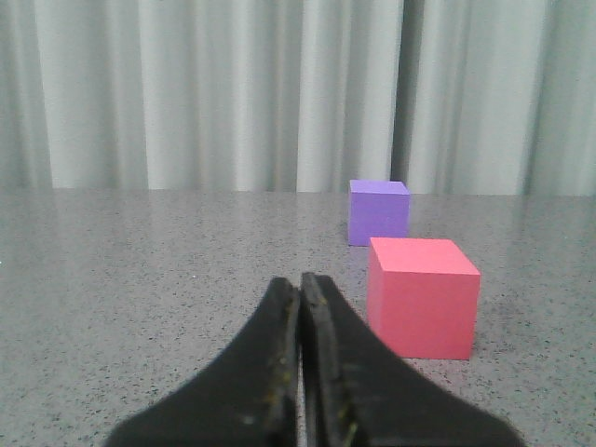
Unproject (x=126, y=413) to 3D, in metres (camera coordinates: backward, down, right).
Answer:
(-0.243, 0.112, -0.091)

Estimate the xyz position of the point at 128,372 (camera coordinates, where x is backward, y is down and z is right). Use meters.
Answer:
(-0.279, 0.103, -0.103)

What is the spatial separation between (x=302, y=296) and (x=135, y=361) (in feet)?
0.721

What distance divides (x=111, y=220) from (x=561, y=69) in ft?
2.262

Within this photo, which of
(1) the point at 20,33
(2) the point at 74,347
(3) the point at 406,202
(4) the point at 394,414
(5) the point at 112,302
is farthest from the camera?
(1) the point at 20,33

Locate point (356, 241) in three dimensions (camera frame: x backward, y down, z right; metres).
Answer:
(-0.492, 0.042, 0.062)

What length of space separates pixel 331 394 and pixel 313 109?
637 mm

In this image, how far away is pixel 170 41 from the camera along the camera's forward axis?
2.199 feet

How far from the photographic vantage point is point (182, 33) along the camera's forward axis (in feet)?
2.223

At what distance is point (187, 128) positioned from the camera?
0.715 metres

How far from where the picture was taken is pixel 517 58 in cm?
67.8

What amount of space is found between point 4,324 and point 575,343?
15.85 inches

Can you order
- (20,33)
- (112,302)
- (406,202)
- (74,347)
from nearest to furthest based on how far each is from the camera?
(74,347)
(112,302)
(406,202)
(20,33)

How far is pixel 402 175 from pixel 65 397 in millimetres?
588

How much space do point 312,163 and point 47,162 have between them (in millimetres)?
414

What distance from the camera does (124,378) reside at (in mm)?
273

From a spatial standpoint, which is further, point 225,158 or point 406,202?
point 225,158

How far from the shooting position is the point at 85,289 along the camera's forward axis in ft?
1.255

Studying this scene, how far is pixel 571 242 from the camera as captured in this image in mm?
517

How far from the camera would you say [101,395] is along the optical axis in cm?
25.8

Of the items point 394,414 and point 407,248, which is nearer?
point 394,414

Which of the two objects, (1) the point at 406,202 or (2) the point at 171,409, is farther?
(1) the point at 406,202

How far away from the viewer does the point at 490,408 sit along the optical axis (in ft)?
0.838
